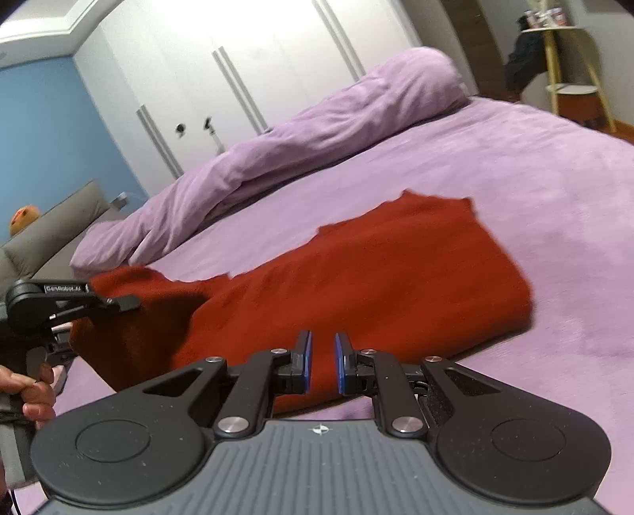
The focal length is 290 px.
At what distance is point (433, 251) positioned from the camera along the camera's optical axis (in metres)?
0.247

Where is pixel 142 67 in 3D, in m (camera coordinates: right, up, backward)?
(-1.375, 1.588, -1.582)

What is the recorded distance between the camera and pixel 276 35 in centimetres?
150.5

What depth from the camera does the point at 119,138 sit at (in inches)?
77.04

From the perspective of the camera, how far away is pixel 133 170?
2141 millimetres

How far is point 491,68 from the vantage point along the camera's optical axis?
1989mm

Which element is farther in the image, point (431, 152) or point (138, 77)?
point (138, 77)

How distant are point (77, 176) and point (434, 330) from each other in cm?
241.3

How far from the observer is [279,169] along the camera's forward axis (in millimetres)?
778

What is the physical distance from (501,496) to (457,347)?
16.2cm

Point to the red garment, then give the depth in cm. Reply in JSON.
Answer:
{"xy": [377, 277], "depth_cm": 24.9}

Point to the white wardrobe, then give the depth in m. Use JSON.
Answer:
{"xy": [238, 79], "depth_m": 1.709}

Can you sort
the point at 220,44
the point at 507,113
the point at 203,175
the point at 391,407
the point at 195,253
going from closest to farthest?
1. the point at 391,407
2. the point at 507,113
3. the point at 195,253
4. the point at 203,175
5. the point at 220,44

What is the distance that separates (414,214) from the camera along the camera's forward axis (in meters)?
0.310

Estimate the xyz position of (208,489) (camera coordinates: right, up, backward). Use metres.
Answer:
(-0.019, -0.037, -0.038)

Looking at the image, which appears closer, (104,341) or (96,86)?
(104,341)

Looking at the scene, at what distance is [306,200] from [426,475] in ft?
1.918

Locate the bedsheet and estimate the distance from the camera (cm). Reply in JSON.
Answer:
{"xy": [535, 178], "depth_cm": 27.5}

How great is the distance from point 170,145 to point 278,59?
1.078 meters

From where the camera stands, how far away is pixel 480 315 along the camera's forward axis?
0.178 metres
